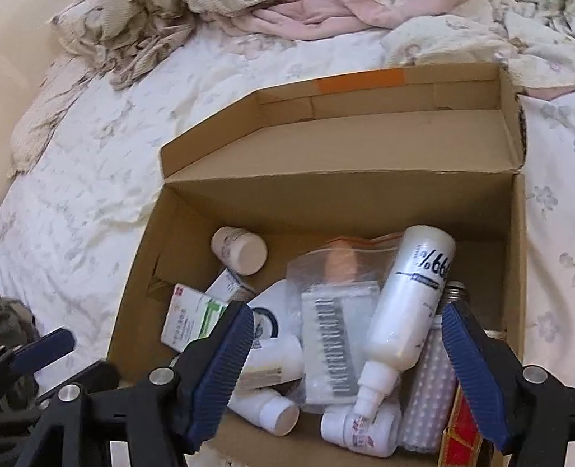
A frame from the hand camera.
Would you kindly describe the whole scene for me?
A brown cardboard box with its flap open rests on a light, patterned fabric, with some rumpled cloth around it. Inside are several mostly white bottles and containers, a clear plastic bag with something inside it, and a narrow red and gold item near the right side. Dark gripper fingers extend over the box from the lower edge of the photo.
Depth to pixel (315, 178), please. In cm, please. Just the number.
22.3
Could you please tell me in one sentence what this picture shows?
An open cardboard box holding assorted bottles, small containers and a clear plastic bag sits on a pale patterned cloth, with dark gripper fingers reaching in from the bottom of the view.
